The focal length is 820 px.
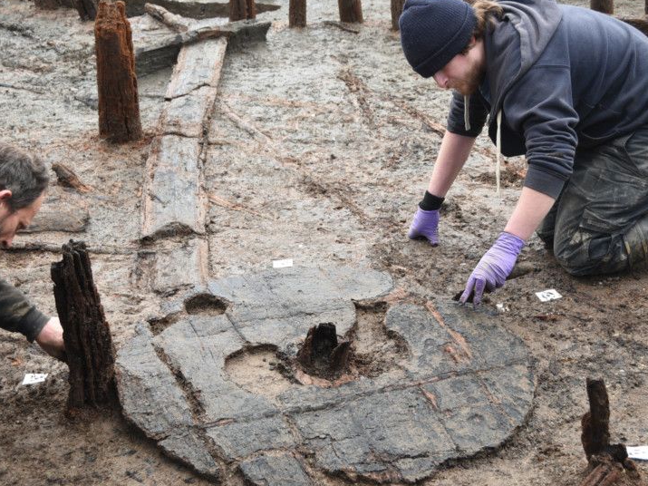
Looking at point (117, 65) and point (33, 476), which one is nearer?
point (33, 476)

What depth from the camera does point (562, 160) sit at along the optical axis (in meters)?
3.44

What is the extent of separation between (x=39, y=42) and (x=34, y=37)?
0.65 feet

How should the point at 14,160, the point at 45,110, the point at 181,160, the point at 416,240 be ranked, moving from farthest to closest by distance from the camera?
the point at 45,110 > the point at 181,160 > the point at 416,240 > the point at 14,160

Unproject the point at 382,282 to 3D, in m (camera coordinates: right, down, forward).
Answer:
(0.28, 0.19, 3.95)

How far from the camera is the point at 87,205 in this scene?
16.4 ft

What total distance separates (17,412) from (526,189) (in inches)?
89.8

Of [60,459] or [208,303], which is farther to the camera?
[208,303]

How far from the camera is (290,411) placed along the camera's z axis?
121 inches

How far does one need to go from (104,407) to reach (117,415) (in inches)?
2.6

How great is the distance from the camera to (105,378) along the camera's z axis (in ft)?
10.2

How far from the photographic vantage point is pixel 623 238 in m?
3.94

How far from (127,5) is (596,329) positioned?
872 centimetres

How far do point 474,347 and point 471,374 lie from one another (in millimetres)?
185

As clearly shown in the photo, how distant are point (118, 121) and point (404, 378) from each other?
3407 millimetres

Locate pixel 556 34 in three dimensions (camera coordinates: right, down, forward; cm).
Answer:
(101, -90, 357)

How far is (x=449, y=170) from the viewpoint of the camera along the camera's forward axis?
4.28 meters

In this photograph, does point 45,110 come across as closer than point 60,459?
No

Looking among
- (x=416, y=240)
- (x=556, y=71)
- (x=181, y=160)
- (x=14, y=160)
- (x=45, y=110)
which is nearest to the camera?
(x=14, y=160)

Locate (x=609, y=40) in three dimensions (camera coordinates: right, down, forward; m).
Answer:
(1.29, -0.92, 3.72)

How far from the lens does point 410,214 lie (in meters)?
4.79

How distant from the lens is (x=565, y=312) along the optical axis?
3783 millimetres

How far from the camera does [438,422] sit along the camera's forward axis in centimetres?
303
